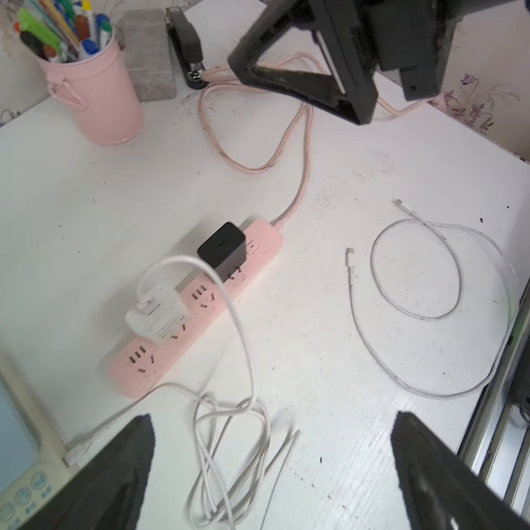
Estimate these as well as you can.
In 3D, how far are the fingertips from the pink power strip in centimetres?
Approximately 24.8 cm

